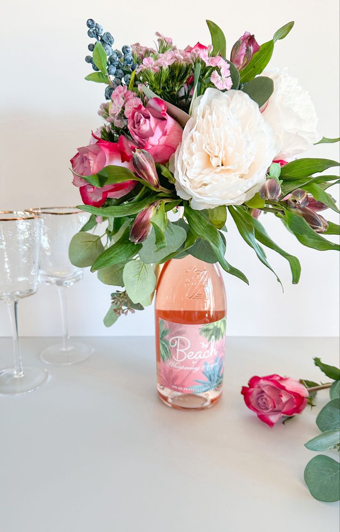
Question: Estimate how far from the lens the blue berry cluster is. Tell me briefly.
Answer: 62.1 cm, roughly.

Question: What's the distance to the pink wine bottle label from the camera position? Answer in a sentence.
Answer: I'd say 67.4 cm.

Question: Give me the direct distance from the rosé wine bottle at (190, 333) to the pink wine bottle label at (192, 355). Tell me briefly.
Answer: approx 2.9 cm

